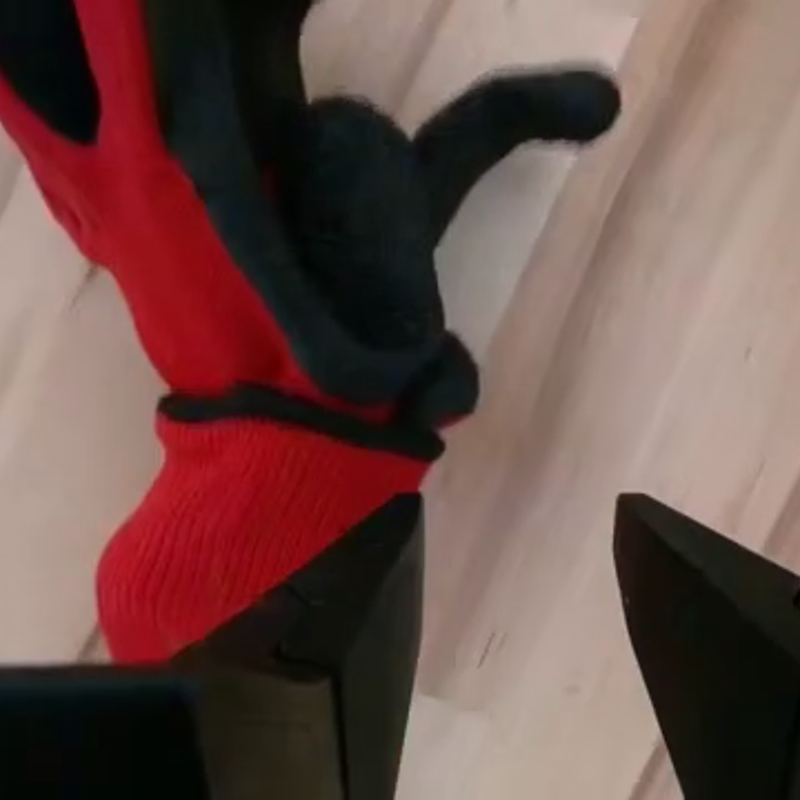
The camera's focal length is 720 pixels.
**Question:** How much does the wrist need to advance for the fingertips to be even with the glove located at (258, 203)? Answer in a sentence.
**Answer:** Along the tool axis, the glove located at (258, 203) sits beyond the tool tip by 13 millimeters.

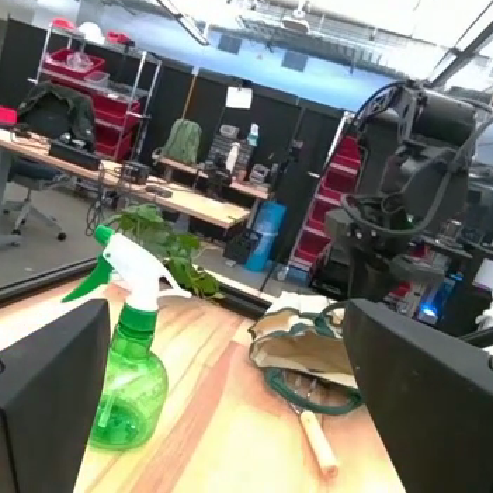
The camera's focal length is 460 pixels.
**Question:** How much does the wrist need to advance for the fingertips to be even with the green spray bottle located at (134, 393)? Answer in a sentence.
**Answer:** Along the tool axis, the green spray bottle located at (134, 393) sits beyond the tool tip by 208 millimeters.

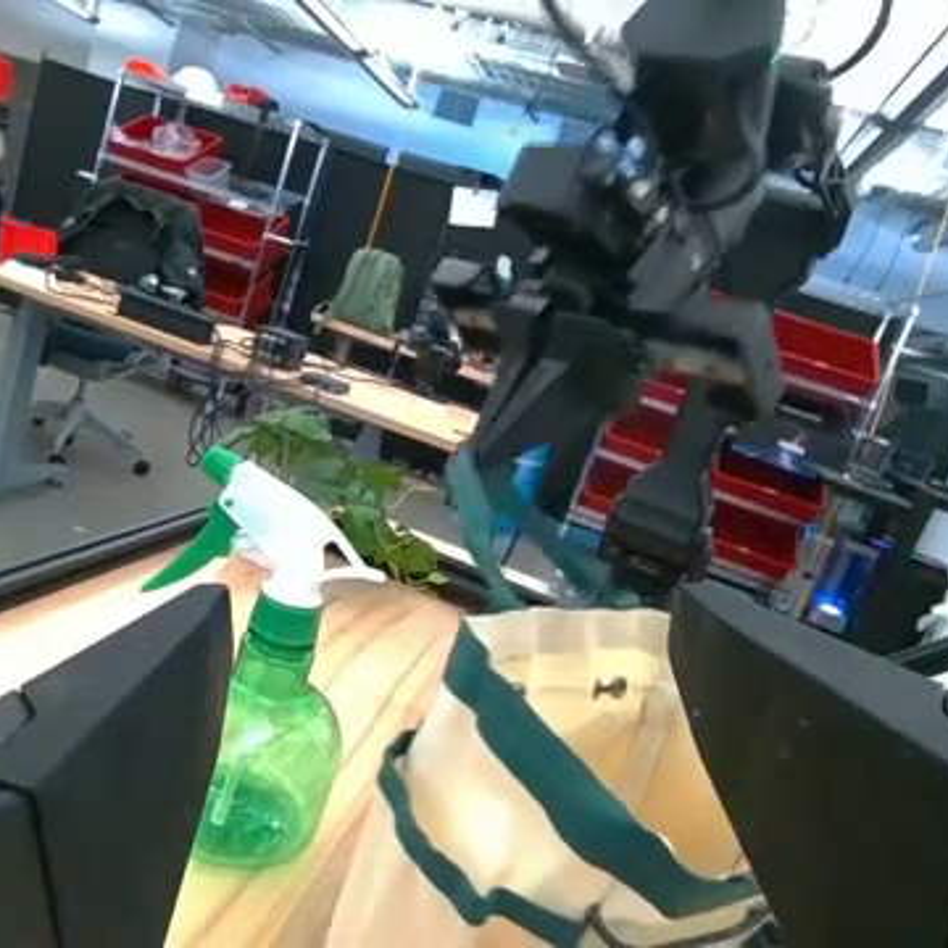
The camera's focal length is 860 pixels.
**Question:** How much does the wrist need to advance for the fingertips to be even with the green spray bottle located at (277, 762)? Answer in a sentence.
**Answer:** Along the tool axis, the green spray bottle located at (277, 762) sits beyond the tool tip by 208 millimeters.

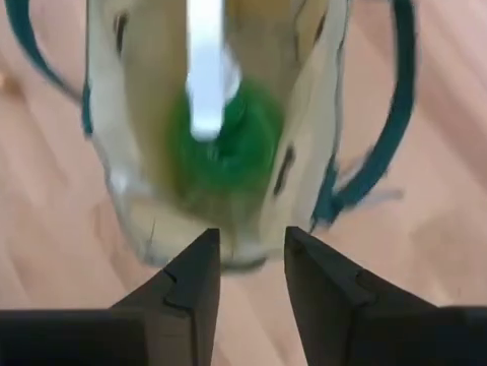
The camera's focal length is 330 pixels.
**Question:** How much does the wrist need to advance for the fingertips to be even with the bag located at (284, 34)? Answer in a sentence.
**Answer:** Along the tool axis, the bag located at (284, 34) sits beyond the tool tip by 217 millimeters.

